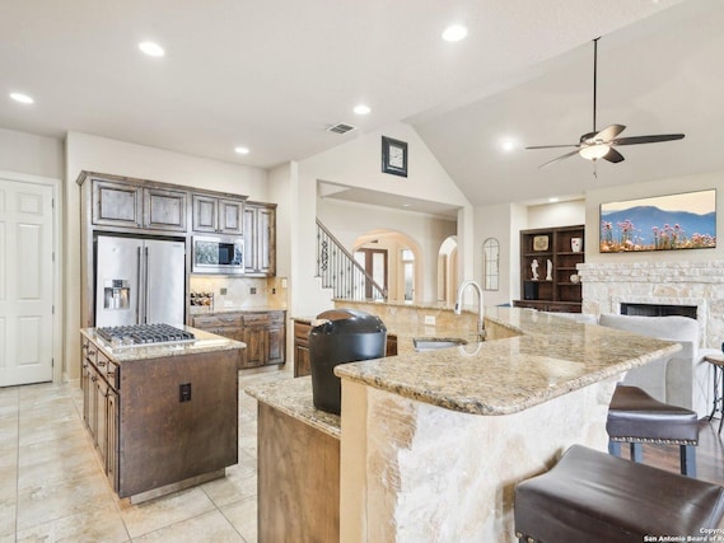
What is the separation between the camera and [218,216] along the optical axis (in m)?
5.37

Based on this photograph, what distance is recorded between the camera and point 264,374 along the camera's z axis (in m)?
5.59

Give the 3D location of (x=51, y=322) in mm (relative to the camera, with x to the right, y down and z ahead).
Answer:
(-3690, 606, 4857)

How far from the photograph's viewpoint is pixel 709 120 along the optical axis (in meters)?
5.49

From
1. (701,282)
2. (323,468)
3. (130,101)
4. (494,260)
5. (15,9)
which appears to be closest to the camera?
(323,468)

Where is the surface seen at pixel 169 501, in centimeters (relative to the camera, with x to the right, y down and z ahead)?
(-112, 134, 240)

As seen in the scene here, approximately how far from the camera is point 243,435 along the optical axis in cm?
344

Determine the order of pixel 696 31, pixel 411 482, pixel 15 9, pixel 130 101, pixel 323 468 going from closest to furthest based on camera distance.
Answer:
pixel 411 482, pixel 323 468, pixel 15 9, pixel 130 101, pixel 696 31

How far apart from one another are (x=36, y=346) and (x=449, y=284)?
9336mm

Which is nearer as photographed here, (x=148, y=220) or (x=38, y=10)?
(x=38, y=10)

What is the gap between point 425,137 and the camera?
7546 millimetres

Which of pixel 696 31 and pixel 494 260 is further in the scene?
pixel 494 260

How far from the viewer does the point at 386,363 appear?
1161 millimetres

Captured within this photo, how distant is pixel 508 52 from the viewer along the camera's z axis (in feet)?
10.0

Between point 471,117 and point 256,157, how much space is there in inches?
136

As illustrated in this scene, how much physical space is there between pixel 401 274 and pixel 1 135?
29.9 ft

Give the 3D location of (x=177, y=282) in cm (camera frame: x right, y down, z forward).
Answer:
(-220, 14, 492)

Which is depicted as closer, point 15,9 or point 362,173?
point 15,9

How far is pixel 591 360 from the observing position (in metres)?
1.23

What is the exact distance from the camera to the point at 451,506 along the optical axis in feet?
3.77

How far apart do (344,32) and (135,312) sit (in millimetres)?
3653

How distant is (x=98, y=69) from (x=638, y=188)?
7.49 meters

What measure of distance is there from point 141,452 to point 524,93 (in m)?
6.14
